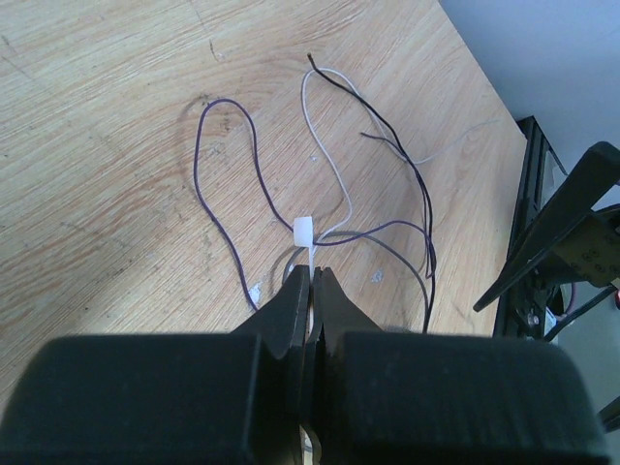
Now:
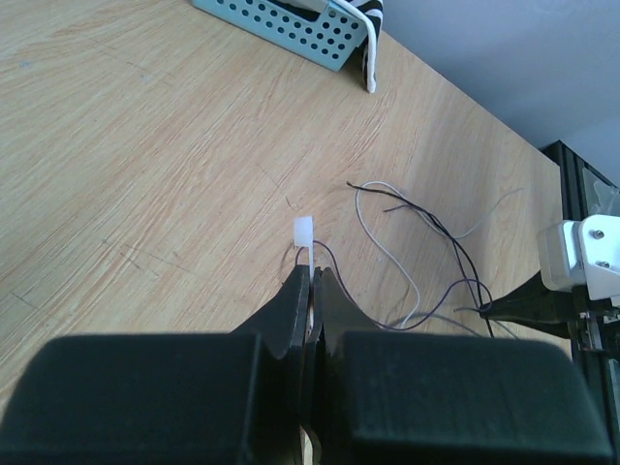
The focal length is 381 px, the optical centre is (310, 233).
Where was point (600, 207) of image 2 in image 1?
[553, 190]
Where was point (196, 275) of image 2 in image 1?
[36, 82]
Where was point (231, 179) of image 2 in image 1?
out of view
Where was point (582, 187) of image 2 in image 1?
[542, 168]
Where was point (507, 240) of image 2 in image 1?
[460, 191]
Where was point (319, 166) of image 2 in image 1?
[266, 24]
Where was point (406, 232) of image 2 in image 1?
[354, 141]
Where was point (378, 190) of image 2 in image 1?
[334, 82]
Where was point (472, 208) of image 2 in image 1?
[433, 145]
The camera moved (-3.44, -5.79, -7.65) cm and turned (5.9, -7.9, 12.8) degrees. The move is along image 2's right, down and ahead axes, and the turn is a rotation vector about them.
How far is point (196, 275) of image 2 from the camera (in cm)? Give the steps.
Match in image 1: (36, 82)
Lens distortion: small
Without the rotation = (36, 82) rotated by (-5.9, 7.9, -12.8) degrees = (95, 187)
Shift in x = 95 - 196 = -101 px
Pixels from centre = 95 - 310 = -215 px
Depth = (focal length * move right - pixels from centre * move ahead) / shift = (381 * (-3.44) - (-215) * (-7.65)) / (-101) = (-1310.64 - 1644.75) / (-101) = -2955.39 / (-101) = 29.3 cm
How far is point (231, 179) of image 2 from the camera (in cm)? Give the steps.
Match in image 1: out of view, so can't triangulate
Depth ~ 34.2 cm
